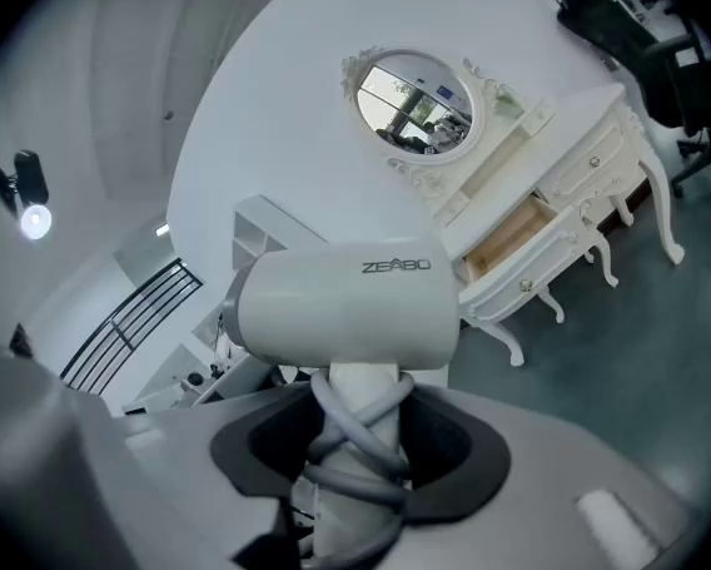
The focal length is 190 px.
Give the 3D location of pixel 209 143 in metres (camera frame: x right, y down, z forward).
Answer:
(-1.183, -1.148, 1.099)

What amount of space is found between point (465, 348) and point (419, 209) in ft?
3.301

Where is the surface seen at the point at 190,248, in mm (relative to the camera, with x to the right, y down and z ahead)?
(-2346, -527, 2187)

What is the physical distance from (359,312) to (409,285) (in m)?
0.025

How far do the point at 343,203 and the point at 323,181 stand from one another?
0.598 ft

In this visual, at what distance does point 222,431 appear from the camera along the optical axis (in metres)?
0.047

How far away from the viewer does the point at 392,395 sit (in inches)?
3.15

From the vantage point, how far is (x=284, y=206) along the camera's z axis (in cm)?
125.4

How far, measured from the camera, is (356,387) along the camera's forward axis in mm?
84

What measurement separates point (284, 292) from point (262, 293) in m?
0.014

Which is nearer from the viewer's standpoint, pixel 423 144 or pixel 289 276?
pixel 289 276

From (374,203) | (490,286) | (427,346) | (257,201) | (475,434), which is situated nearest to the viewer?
(475,434)

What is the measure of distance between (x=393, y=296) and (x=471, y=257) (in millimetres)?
681

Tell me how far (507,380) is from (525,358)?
0.148 meters

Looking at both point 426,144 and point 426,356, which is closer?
point 426,356

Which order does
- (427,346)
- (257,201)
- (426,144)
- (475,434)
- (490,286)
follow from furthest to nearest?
(257,201) > (426,144) > (490,286) > (427,346) > (475,434)

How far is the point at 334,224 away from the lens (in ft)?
3.976

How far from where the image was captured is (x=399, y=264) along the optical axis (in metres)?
0.086

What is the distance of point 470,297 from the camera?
431 millimetres

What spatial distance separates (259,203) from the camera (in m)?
1.224

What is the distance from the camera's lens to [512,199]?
43.0 cm

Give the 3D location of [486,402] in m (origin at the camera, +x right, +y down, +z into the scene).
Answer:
(0.057, 0.052, 0.064)

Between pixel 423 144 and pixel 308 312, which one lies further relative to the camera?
pixel 423 144
